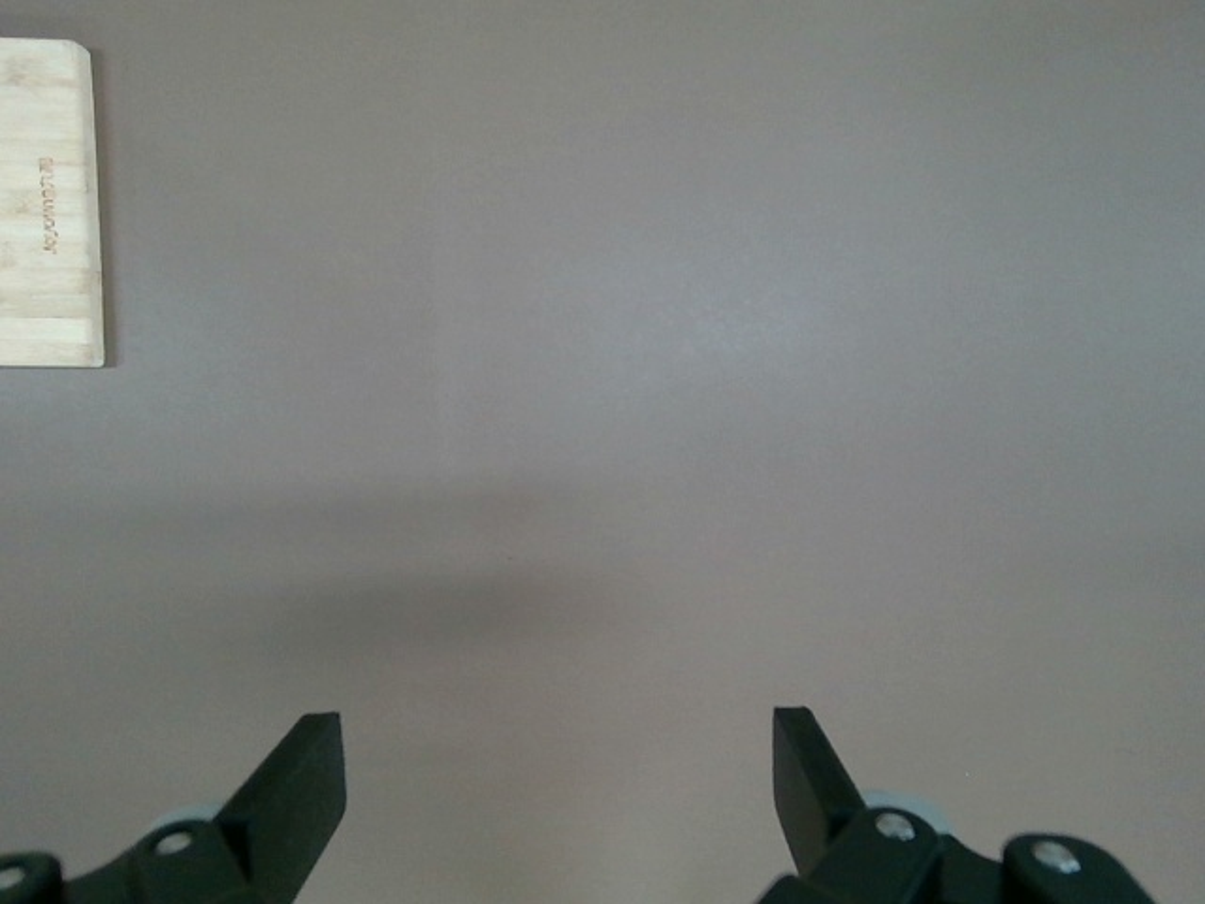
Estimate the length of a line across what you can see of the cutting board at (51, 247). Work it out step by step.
Physical size ≈ 23.7 cm
Edges: (51, 42), (51, 366)
Size in the image = 366 − 42 = 324 px
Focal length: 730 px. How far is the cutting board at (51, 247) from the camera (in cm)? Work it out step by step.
Depth = focal length × physical size / size in the image = 730 × 23.7 / 324 = 53.4 cm
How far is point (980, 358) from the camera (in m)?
0.577
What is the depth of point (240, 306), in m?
0.561
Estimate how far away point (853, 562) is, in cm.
58.8
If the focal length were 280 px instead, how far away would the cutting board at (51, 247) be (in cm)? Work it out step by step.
Depth = focal length × physical size / size in the image = 280 × 23.7 / 324 = 20.5 cm
